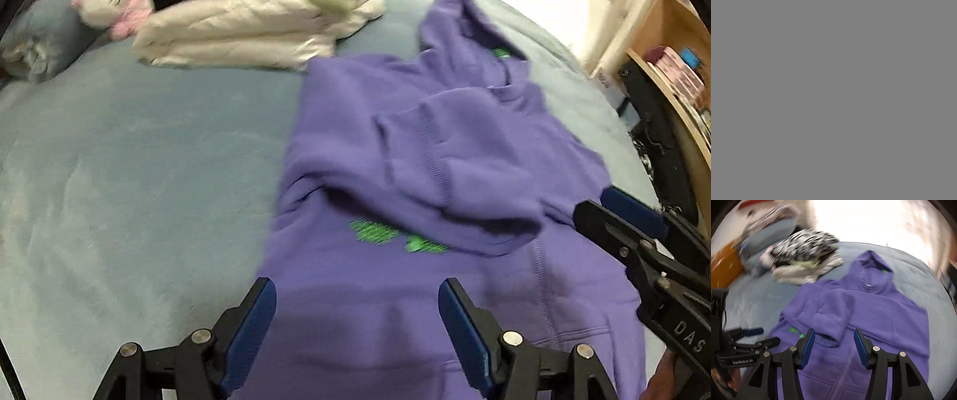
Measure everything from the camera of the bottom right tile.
the folded sleeve cuff at (832, 334) range from camera (cm): 20.7
the surface at (781, 334)-the surface at (904, 270) closer to camera: surface at (781, 334)
spatial distance the surface at (873, 326) to the folded sleeve cuff at (832, 334) (cm): 11.2
the surface at (873, 326) observed depth (cm): 23.3
the surface at (902, 300) depth from viewpoint (cm): 28.7
est. distance the surface at (842, 352) to the surface at (902, 300) (cm): 28.6
the surface at (842, 352) depth (from camera) (cm): 19.5
depth diff the surface at (901, 325) - the surface at (781, 358) (cm): 15.8
